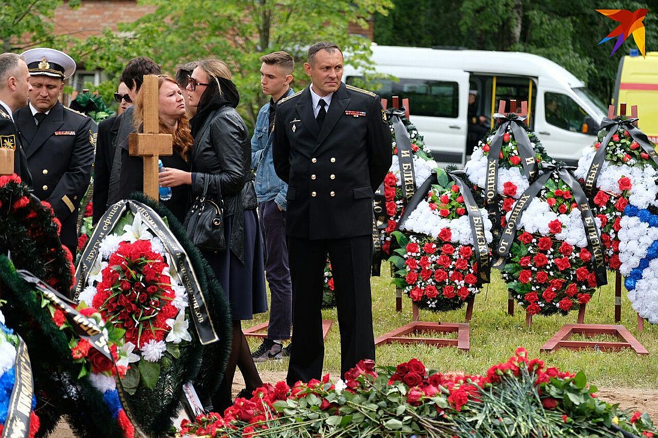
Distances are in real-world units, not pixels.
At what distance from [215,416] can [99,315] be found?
702mm

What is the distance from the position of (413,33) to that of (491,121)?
36.4ft

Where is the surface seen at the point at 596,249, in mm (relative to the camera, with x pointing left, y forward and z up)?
(-2031, 11783, -231)

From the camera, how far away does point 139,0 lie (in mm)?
24983

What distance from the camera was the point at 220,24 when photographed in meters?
24.8

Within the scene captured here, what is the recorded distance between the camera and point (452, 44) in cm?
3863

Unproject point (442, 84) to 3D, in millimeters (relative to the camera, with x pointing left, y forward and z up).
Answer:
(-2083, 28625, 2481)

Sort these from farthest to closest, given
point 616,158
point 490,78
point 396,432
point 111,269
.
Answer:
point 490,78 > point 616,158 > point 111,269 > point 396,432

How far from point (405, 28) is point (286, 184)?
97.1 feet

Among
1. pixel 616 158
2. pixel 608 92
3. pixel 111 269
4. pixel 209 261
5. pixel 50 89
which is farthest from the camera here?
pixel 608 92

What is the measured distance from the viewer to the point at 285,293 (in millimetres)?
10947

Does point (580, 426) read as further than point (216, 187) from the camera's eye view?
No

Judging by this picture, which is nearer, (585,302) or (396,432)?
(396,432)

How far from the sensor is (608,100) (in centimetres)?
3898

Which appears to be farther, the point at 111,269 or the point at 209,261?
the point at 209,261

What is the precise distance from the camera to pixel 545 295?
38.5 ft

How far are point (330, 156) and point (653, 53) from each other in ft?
60.6

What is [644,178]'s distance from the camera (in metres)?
12.0

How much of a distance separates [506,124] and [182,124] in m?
4.77

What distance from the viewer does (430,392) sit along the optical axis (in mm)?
5750

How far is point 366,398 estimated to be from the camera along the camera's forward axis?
19.2 ft

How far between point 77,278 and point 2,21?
13790 mm

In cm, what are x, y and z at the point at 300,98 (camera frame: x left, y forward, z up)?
(16, 877, 68)
